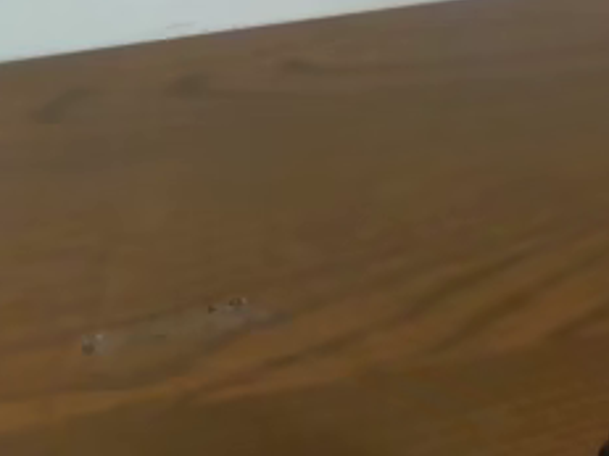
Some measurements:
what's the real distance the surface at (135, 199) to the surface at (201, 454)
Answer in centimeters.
Estimated: 17.3 cm.

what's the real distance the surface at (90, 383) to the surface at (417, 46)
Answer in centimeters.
Estimated: 35.6 cm.

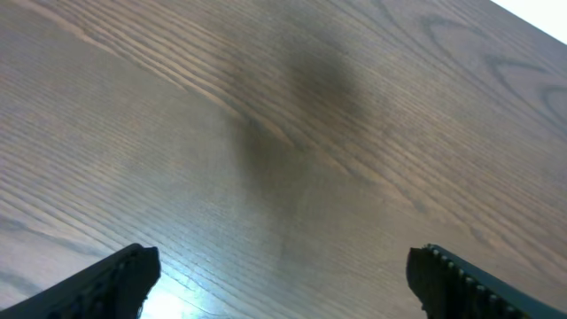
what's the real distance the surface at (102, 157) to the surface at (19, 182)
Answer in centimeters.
Estimated: 7.7 cm.

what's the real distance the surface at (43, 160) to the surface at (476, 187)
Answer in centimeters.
Estimated: 49.7 cm.

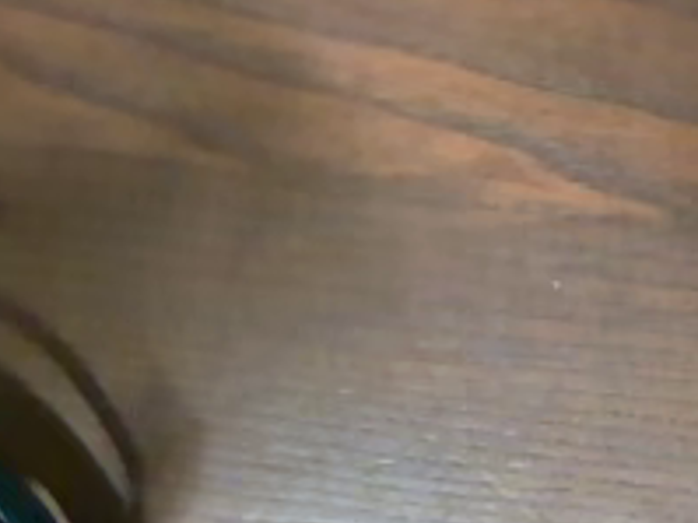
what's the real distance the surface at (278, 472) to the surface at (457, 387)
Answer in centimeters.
Estimated: 4.7 cm.

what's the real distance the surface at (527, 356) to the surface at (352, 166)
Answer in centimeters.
Estimated: 6.2 cm.

